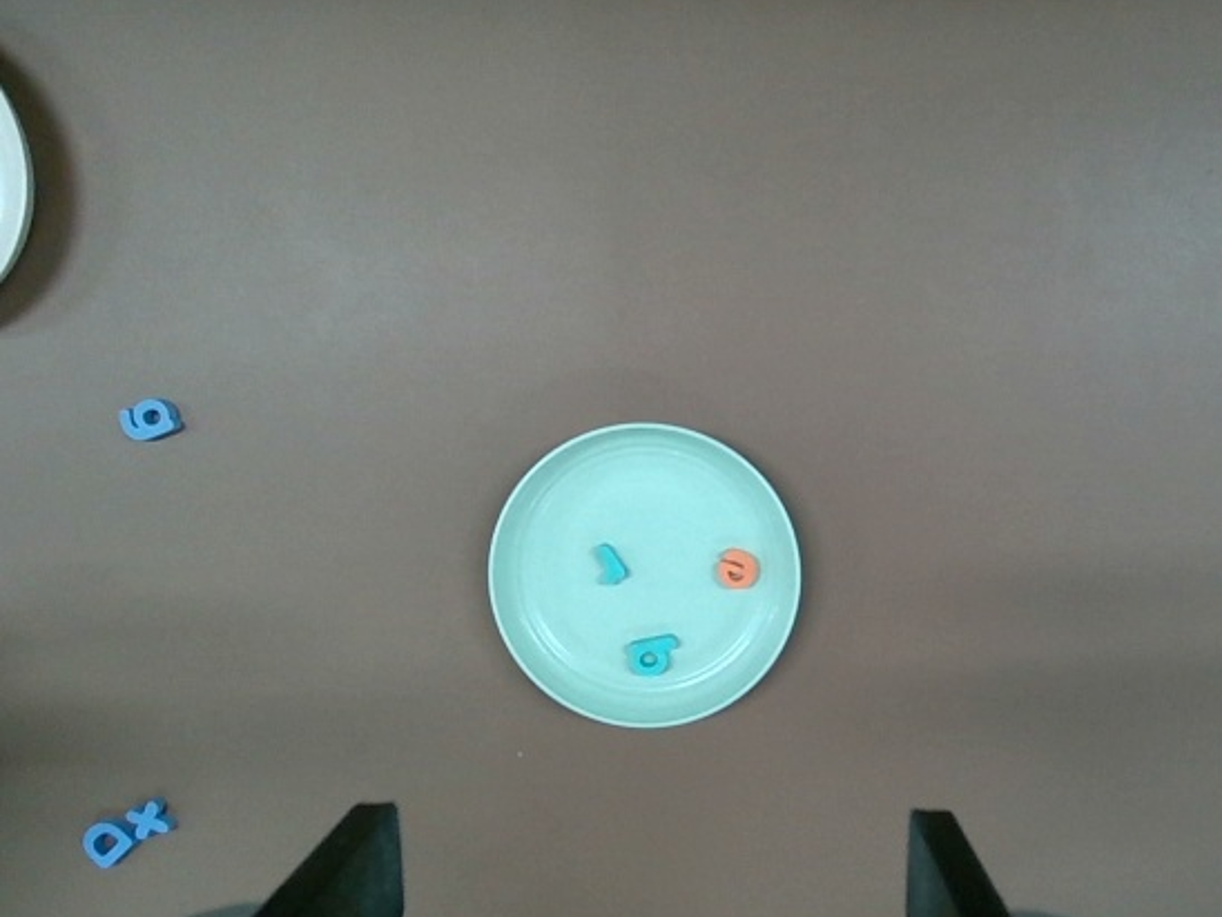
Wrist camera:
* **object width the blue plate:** 20 cm
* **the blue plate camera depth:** 57 cm
